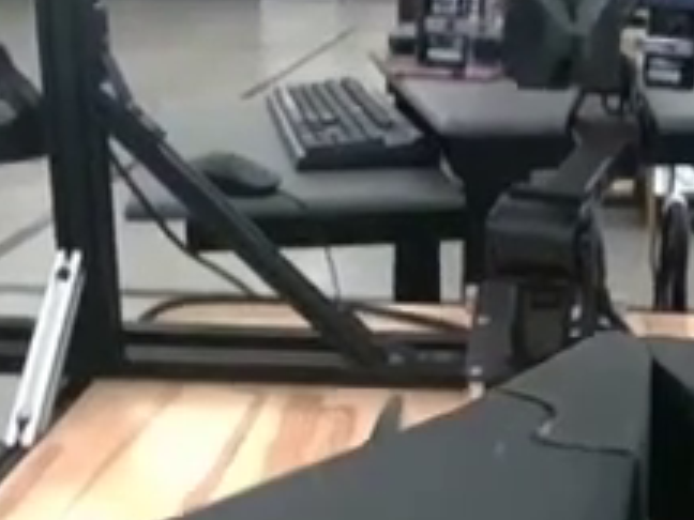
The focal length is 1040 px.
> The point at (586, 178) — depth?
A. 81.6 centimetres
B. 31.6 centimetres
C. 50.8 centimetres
A
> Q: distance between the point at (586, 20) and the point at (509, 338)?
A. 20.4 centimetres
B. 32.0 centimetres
B
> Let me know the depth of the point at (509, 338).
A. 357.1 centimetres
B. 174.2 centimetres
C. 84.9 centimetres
C
